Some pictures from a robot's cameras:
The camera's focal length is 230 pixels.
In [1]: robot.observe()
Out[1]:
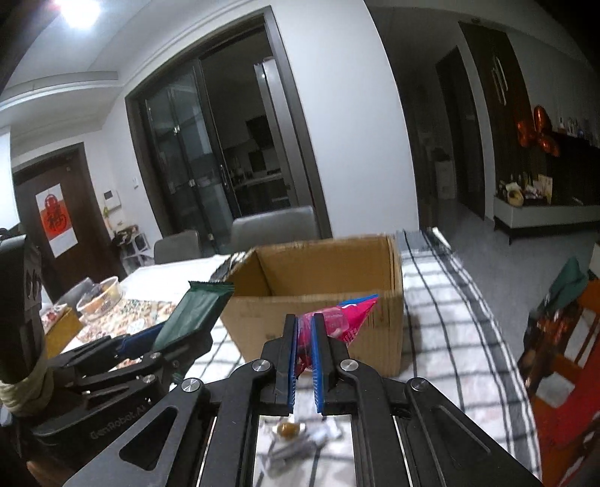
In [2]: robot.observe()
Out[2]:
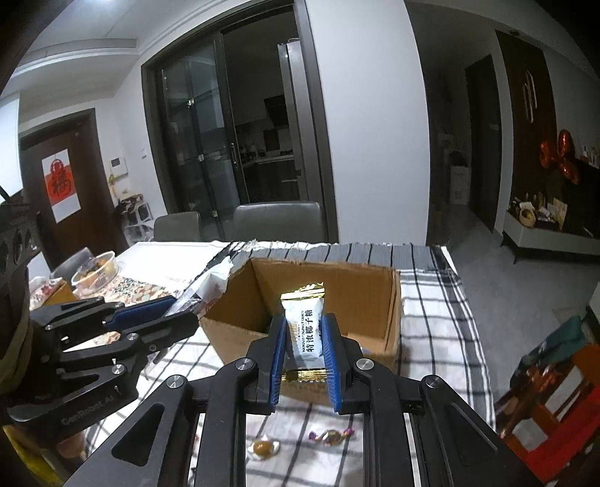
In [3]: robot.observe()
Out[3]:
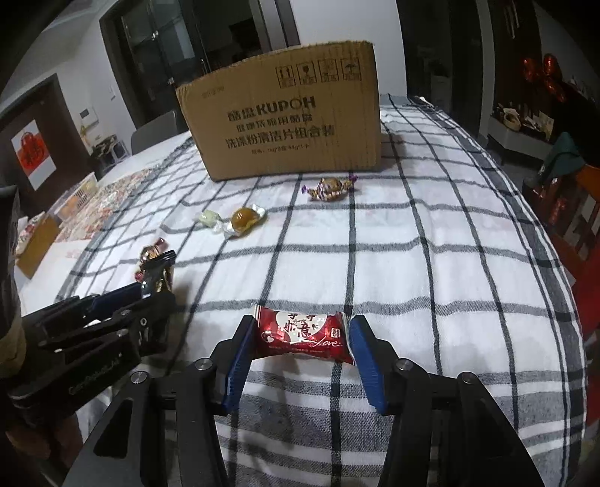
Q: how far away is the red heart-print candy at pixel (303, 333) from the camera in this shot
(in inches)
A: 4.4 in.
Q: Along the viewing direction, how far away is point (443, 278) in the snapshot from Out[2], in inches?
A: It's 18.8 in away.
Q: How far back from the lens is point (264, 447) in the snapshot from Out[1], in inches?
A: I'd estimate 8.5 in.
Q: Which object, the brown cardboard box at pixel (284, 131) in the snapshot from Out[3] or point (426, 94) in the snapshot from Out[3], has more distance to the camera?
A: It would be point (426, 94) in the snapshot from Out[3].
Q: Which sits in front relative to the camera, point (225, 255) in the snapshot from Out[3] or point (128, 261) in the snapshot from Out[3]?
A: That would be point (225, 255) in the snapshot from Out[3].
